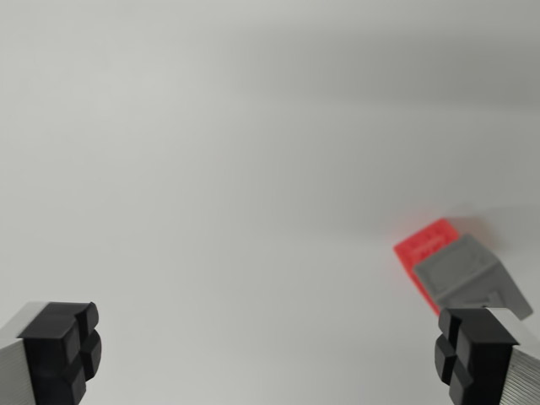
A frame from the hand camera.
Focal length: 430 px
### Would you say the white table at (211,170) lies more than 30 cm from where the camera is?
yes

### what depth is pixel (159,99) at
I need it in cm. Number only.
37.2

### Need depth of pixel (364,329) from the camera. I need it in cm. Number only.
44.8

### how far pixel (281,249) from the white table at (211,170)
I need it in cm. Number only.
10.3

